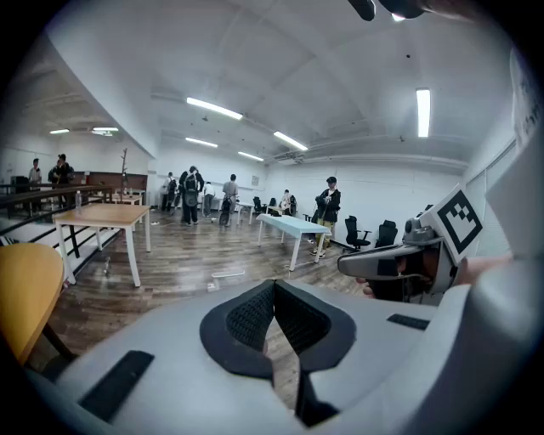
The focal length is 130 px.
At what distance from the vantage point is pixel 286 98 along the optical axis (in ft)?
8.007

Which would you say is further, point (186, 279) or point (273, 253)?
point (273, 253)

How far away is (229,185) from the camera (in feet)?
12.953

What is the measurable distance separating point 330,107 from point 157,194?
21.961 ft

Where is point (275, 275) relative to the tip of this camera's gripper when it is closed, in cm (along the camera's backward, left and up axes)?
(-172.8, -3.1, -83.6)

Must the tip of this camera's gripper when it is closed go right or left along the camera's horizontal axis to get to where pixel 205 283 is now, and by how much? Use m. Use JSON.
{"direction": "left", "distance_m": 0.833}

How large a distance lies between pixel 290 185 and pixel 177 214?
471.6 centimetres

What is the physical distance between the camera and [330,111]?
8.637ft

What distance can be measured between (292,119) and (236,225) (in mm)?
3793

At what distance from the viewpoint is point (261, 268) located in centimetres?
199.2

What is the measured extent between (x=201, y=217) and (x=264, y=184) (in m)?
4.000

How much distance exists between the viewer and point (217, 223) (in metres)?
4.012

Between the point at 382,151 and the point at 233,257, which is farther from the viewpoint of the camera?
the point at 382,151

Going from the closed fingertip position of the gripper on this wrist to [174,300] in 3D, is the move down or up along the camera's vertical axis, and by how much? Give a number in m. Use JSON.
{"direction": "down", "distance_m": 0.787}

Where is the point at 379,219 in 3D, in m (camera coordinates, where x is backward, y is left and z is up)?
(-2.896, -2.862, -0.075)

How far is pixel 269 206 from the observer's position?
555.5 cm

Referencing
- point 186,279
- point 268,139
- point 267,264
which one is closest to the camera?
point 186,279

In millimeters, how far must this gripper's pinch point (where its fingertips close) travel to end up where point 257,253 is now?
2487

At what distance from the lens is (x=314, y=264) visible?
2366mm

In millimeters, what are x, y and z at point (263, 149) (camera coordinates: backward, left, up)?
(-5474, 464, 3062)

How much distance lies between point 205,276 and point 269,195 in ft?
18.493

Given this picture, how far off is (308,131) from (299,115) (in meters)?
0.777

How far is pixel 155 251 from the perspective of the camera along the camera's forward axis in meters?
1.637

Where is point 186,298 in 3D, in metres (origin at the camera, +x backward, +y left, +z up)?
(-1.047, 0.893, -0.845)

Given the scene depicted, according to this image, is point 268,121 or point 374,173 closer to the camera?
point 374,173

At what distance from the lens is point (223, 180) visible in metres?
5.783

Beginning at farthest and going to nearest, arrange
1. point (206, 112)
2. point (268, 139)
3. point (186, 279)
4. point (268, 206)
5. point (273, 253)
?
point (268, 206)
point (268, 139)
point (206, 112)
point (273, 253)
point (186, 279)
